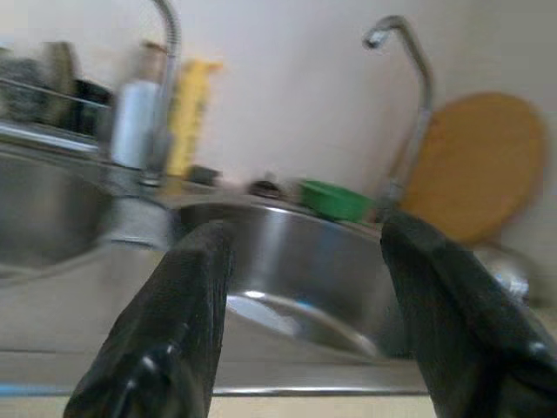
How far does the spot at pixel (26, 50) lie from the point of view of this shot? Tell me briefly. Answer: 49.2 centimeters from the camera.
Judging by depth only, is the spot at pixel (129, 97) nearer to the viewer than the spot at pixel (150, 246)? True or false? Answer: False.
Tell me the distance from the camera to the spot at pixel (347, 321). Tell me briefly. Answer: About 54.0 centimeters from the camera.
